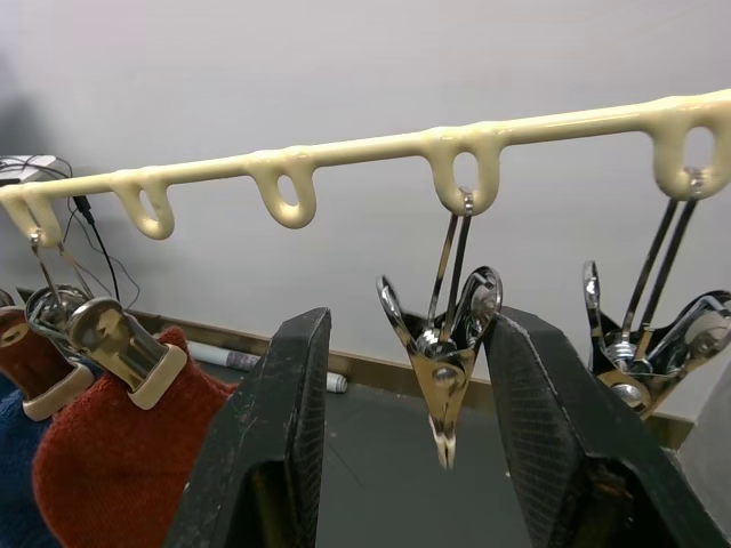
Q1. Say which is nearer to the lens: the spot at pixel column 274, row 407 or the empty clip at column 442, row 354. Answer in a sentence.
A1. From the camera's viewpoint, the closer of the spot at pixel column 274, row 407 and the empty clip at column 442, row 354 is the spot at pixel column 274, row 407.

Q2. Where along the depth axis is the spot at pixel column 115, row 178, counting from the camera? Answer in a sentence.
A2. From the lens, the spot at pixel column 115, row 178 is about 5.2 inches away.

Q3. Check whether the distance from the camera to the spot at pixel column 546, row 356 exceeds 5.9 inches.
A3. No.

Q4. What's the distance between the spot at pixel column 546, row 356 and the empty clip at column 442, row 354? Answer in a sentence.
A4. The estimated distance from the empty clip at column 442, row 354 to the spot at pixel column 546, row 356 is 1.7 inches.

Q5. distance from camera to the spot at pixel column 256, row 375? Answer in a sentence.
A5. The spot at pixel column 256, row 375 sits 2.9 inches from the camera.

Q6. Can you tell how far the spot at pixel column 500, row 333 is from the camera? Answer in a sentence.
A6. The range from the camera to the spot at pixel column 500, row 333 is 3.6 inches.

